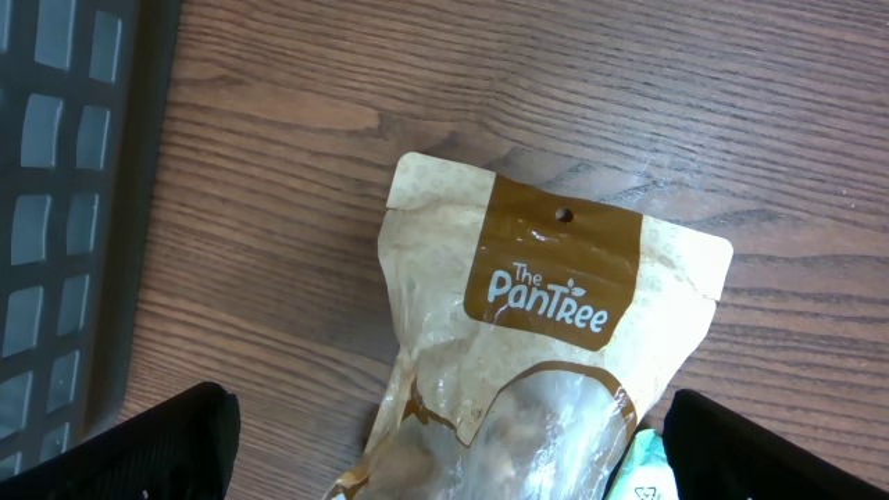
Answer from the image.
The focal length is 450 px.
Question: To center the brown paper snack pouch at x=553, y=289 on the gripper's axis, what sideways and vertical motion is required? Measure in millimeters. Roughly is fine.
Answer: right: 44, down: 23

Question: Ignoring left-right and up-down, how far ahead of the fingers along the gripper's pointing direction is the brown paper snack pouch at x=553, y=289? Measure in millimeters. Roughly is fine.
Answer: 88

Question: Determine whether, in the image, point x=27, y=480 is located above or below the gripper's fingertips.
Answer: below

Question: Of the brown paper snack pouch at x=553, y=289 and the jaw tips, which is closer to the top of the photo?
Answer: the brown paper snack pouch at x=553, y=289

